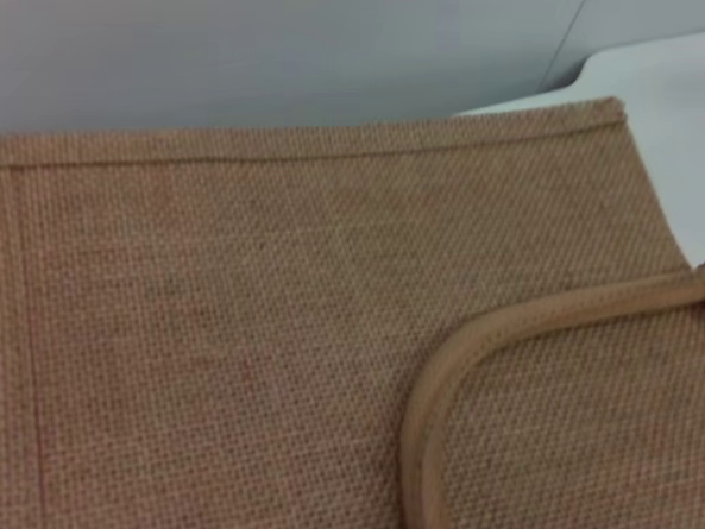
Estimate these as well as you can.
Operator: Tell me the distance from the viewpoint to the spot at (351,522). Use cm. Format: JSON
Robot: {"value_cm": 20.7}
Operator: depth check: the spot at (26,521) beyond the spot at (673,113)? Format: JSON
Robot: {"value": false}
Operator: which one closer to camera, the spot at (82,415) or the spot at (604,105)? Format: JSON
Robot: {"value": "spot at (82,415)"}
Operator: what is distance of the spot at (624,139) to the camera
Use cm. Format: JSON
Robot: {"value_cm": 31.1}
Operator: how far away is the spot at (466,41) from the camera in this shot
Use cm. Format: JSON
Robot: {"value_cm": 37.7}
